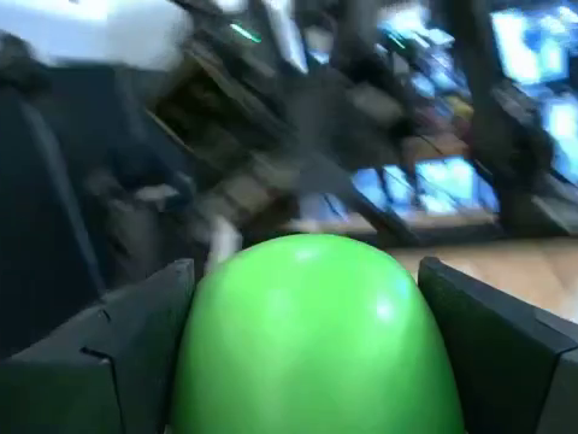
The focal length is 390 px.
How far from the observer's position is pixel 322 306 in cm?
8.0

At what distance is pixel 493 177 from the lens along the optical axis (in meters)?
0.472

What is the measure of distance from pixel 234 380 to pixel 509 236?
48.8cm

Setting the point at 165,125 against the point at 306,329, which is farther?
the point at 165,125

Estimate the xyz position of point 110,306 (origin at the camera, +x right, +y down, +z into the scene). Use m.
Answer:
(-0.035, 0.017, 0.074)

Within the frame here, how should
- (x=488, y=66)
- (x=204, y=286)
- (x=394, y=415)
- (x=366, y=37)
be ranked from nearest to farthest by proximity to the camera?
(x=394, y=415)
(x=204, y=286)
(x=366, y=37)
(x=488, y=66)

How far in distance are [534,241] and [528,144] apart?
11.8cm

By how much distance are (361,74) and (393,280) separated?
13.4 cm

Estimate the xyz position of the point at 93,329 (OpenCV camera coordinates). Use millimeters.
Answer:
(-34, 19, 66)

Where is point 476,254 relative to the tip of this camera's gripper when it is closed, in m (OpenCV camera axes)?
(0.219, 0.027, 0.370)

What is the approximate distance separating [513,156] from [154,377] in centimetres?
46.4

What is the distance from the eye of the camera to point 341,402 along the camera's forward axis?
0.071 metres

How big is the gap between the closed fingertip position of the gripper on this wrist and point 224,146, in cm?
13.3

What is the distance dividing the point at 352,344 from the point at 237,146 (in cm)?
16.3

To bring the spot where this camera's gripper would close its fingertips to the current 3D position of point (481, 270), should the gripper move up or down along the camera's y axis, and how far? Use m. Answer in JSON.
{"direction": "down", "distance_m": 0.042}

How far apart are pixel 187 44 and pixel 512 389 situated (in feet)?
0.690

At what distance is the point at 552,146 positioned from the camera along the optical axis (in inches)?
17.39

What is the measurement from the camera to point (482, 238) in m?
0.487

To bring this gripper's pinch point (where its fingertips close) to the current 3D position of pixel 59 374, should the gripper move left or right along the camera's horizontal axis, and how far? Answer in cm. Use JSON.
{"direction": "left", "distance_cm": 3.7}

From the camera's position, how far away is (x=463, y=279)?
92mm

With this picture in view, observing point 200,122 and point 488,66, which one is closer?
point 200,122

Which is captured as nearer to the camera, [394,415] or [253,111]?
[394,415]

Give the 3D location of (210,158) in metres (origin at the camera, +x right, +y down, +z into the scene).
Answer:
(-0.045, -0.033, 0.223)

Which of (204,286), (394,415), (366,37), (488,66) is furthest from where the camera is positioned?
(488,66)

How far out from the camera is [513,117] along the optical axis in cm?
42.4

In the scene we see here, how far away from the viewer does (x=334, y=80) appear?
19.0 centimetres

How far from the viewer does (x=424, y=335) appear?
3.30 inches
